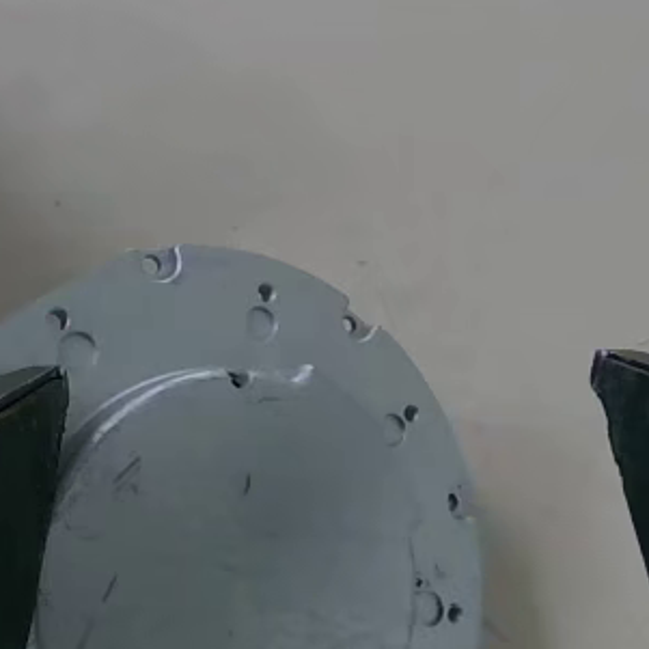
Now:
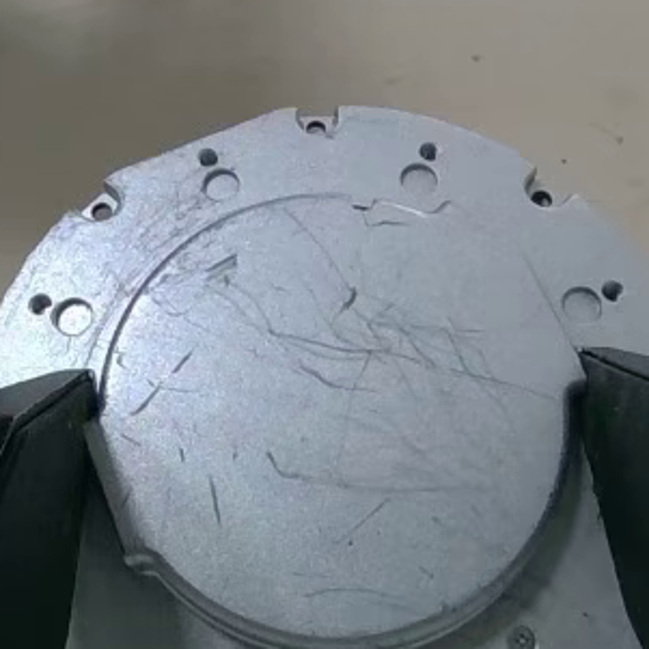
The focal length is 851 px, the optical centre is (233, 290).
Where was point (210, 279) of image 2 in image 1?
[118, 491]
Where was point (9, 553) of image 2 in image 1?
on the gripper
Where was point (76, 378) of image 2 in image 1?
on the gripper
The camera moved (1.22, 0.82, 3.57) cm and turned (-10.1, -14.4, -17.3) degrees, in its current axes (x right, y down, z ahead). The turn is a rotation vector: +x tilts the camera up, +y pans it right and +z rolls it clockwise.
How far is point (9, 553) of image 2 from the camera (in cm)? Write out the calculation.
Match in image 1: it moves with the camera, so can't triangulate
Depth ≈ 7.0 cm
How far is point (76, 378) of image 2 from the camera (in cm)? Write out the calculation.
Match in image 1: it moves with the camera, so can't triangulate
Depth ≈ 9.6 cm
